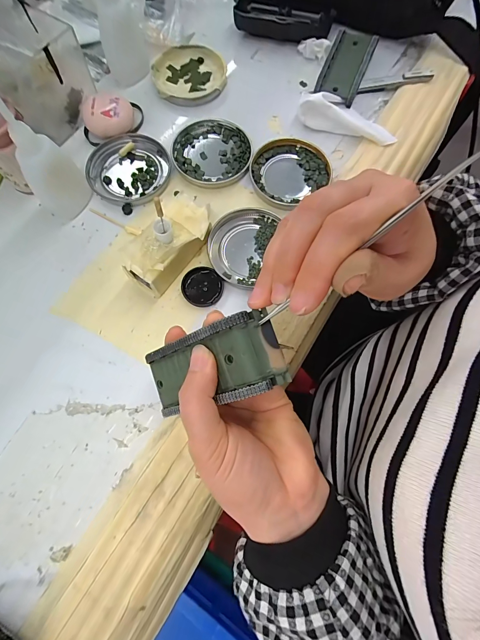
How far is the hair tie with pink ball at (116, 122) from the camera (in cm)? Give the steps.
Opposite edges: (82, 119), (143, 119)
True span ≈ 6.2 cm
Span in the image = 143 − 82 = 61 px
Focal length ≈ 310 px
Distance from the camera = focal length × true span / span in the image = 310 × 6.2 / 61 = 31.5 cm
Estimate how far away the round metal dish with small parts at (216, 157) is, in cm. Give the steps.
Opposite edges: (171, 153), (251, 153)
True span ≈ 8.1 cm
Span in the image = 251 − 171 = 80 px
Distance from the camera = focal length × true span / span in the image = 310 × 8.1 / 80 = 31.4 cm
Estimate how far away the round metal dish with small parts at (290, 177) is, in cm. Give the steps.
Opposite edges: (249, 172), (332, 172)
True span ≈ 8.2 cm
Span in the image = 332 − 249 = 83 px
Distance from the camera = focal length × true span / span in the image = 310 × 8.2 / 83 = 30.6 cm
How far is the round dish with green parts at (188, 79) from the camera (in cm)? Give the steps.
Opposite edges: (151, 75), (227, 75)
True span ≈ 8.4 cm
Span in the image = 227 − 151 = 76 px
Distance from the camera = focal length × true span / span in the image = 310 × 8.4 / 76 = 34.3 cm
